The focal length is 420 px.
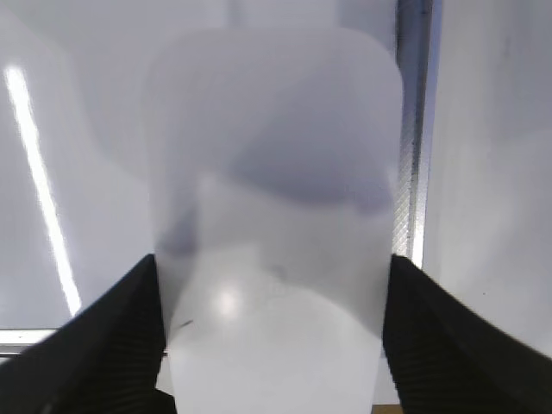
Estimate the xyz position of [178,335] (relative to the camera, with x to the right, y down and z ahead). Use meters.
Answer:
(-0.028, 0.040, 0.119)

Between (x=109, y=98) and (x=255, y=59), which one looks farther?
(x=109, y=98)

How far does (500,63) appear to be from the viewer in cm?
20.3

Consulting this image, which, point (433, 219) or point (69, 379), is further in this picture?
point (433, 219)

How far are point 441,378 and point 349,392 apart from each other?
57 mm

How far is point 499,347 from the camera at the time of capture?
75mm

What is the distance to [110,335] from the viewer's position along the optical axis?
79 mm

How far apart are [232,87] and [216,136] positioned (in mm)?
12

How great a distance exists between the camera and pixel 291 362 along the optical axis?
0.122 m

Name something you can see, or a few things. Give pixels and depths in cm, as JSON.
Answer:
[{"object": "eraser", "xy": [272, 172], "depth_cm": 10.4}]

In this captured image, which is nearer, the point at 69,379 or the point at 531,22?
the point at 69,379

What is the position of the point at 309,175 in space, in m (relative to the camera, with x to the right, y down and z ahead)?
(0.008, -0.004, 0.105)

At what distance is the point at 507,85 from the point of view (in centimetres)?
20.7

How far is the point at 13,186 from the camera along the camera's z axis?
0.237 meters

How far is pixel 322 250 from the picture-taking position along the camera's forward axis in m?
0.110

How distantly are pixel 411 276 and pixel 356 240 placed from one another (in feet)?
0.055

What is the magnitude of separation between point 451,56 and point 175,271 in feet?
0.544

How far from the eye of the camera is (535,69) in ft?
0.668
